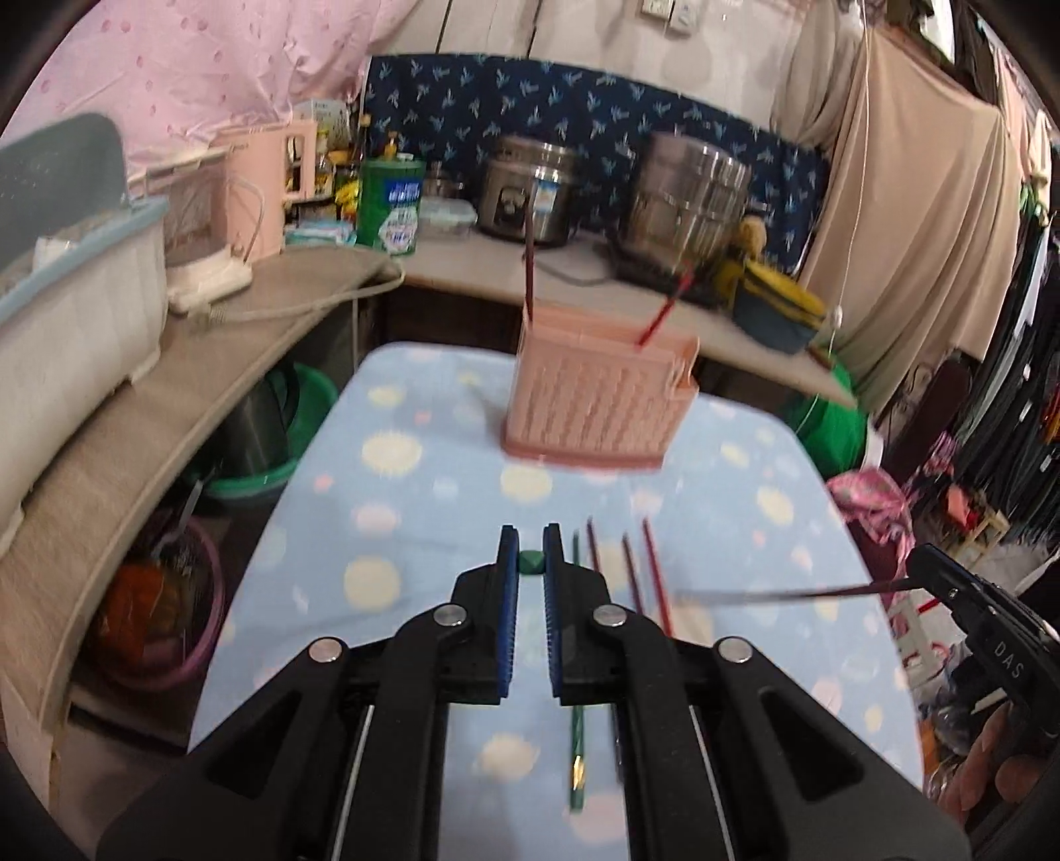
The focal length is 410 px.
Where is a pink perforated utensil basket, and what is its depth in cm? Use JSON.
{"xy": [594, 399], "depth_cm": 37.9}
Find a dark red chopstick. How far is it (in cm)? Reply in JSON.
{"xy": [649, 539], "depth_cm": 36.5}
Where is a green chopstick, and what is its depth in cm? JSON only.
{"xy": [576, 754], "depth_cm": 21.0}
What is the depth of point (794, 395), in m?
0.916
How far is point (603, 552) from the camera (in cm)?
34.9
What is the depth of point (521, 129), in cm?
93.2
